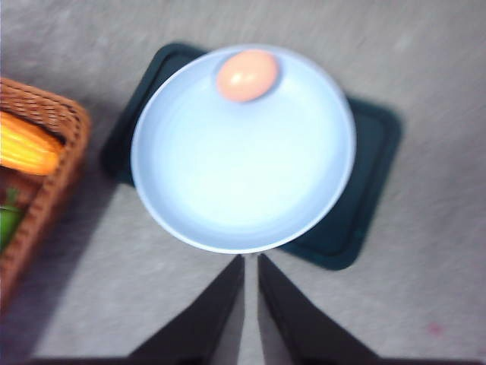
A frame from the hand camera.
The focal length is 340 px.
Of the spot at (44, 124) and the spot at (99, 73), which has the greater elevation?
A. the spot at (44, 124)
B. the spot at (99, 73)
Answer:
A
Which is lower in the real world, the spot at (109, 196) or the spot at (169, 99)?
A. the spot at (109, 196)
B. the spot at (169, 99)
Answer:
A
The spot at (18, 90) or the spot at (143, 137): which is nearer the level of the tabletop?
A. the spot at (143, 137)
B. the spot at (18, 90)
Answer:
A
